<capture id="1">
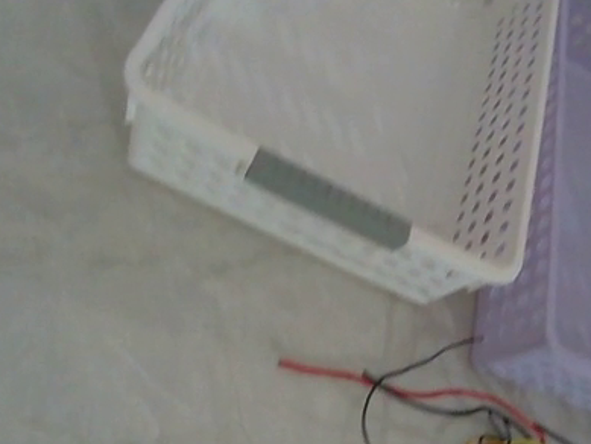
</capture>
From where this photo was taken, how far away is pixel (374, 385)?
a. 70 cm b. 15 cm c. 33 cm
c. 33 cm
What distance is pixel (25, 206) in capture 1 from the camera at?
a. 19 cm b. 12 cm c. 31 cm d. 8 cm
c. 31 cm
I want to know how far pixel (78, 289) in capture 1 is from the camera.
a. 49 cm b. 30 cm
b. 30 cm
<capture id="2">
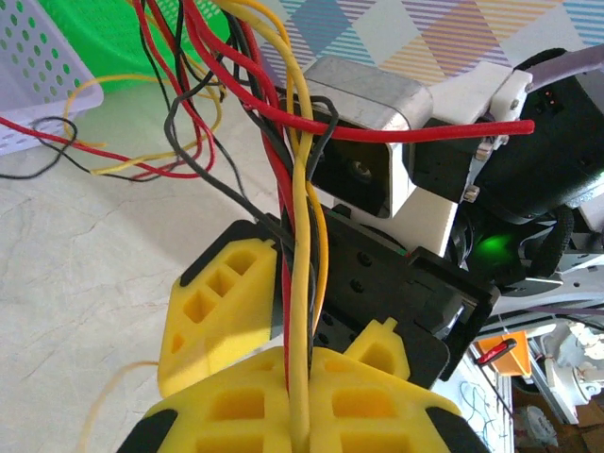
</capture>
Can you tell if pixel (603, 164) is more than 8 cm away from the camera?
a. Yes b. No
a. Yes
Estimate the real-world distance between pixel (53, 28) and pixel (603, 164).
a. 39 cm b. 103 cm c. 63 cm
a. 39 cm
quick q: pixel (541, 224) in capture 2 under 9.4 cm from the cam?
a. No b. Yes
a. No
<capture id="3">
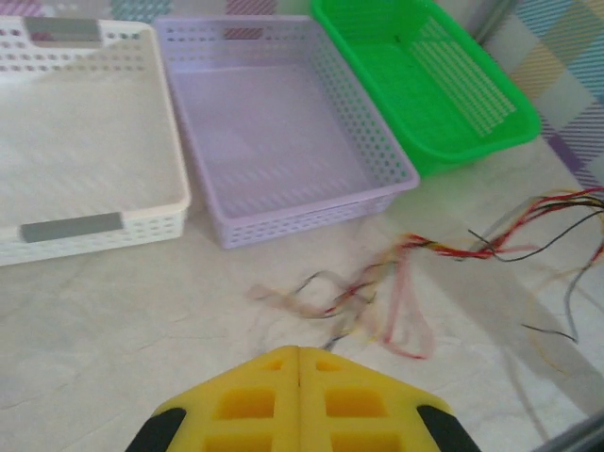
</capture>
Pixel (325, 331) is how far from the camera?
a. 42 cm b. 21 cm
a. 42 cm
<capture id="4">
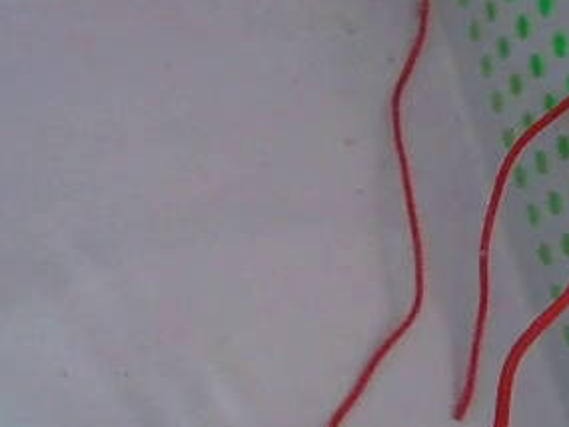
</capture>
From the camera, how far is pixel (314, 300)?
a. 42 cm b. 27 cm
b. 27 cm
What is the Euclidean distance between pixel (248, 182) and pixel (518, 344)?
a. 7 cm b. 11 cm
b. 11 cm
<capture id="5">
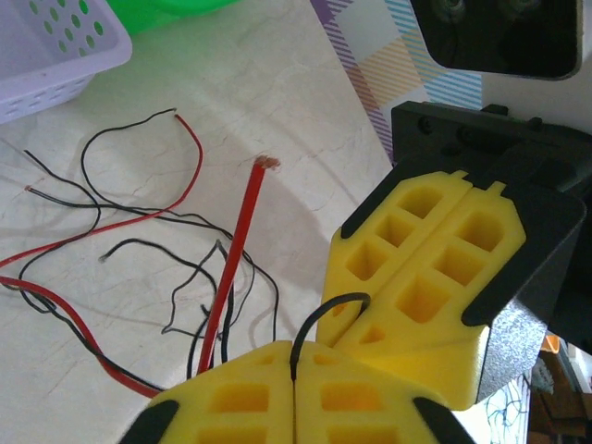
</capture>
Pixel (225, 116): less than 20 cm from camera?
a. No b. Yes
a. No
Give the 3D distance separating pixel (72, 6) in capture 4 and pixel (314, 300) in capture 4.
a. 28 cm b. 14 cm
b. 14 cm
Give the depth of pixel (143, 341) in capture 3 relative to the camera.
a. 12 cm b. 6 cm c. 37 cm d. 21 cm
c. 37 cm
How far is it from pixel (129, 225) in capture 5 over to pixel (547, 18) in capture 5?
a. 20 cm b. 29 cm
b. 29 cm
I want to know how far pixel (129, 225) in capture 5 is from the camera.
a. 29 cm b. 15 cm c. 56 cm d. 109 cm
a. 29 cm
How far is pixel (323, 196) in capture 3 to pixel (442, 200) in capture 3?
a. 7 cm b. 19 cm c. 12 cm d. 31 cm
b. 19 cm
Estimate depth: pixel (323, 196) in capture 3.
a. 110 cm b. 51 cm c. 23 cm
b. 51 cm
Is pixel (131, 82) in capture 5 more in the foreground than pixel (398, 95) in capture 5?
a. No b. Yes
b. Yes
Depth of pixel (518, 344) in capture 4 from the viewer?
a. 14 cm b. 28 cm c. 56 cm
b. 28 cm
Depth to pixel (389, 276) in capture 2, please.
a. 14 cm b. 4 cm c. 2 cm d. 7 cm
a. 14 cm
